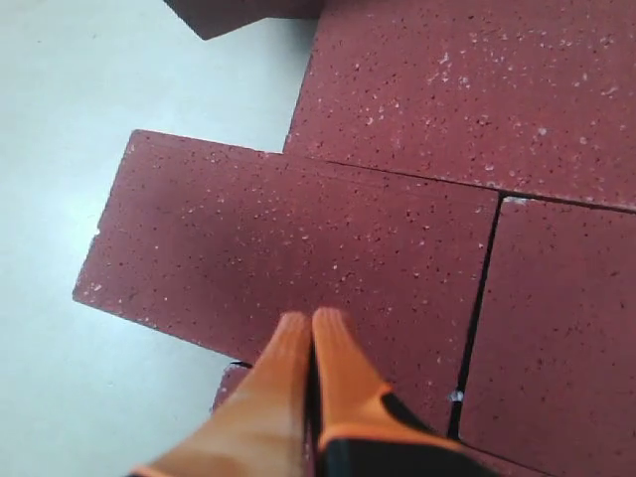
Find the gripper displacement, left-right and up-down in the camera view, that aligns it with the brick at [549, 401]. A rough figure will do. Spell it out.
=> one hundred three millimetres right, eighty millimetres down
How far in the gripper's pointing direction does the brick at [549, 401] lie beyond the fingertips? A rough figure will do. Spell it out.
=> seventy-three millimetres
